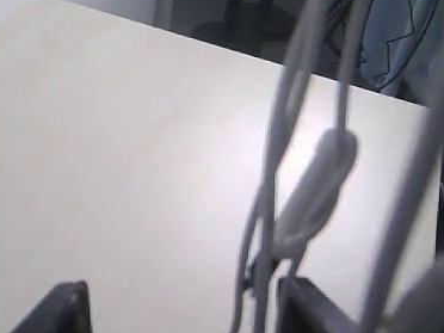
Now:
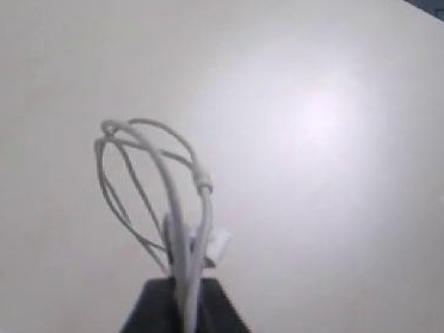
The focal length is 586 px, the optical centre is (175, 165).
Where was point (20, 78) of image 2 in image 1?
[14, 277]
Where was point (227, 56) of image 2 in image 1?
[184, 196]
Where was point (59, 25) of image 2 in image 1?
[38, 213]
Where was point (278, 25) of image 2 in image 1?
[225, 149]
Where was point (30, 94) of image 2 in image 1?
[24, 291]
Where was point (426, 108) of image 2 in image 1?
[367, 193]
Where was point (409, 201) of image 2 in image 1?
[360, 297]
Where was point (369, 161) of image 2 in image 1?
[320, 267]
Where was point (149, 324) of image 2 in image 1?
on the gripper
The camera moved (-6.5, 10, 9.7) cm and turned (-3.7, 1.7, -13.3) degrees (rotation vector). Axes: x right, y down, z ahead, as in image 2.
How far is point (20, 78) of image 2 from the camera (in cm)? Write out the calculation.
In image 1: (14, 277)
Lens distortion: small
Without the rotation = (14, 277) rotated by (3.7, -1.7, 13.3) degrees = (-21, 197)
Shift in y = 197 − 78 = 119 px
Pixels from centre = 197 − 165 = 32 px
Depth = (focal length × move down − pixels from centre × move ahead) ÷ shift = (586 × 10 − 32 × 9.7) ÷ 119 = (5860 − 310.4) ÷ 119 = 5549.6 ÷ 119 = 46.6 cm
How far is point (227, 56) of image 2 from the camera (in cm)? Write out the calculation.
In image 1: (184, 196)
Lens distortion: small
Without the rotation = (184, 196) rotated by (3.7, -1.7, 13.3) degrees = (164, 158)
Shift in y = 158 − 56 = 102 px
Pixels from centre = 158 − 165 = -7 px
Depth = (focal length × move down − pixels from centre × move ahead) ÷ shift = (586 × 10 − (-7) × 9.7) ÷ 102 = (5860 − (-67.9)) ÷ 102 = 5927.9 ÷ 102 = 58.1 cm
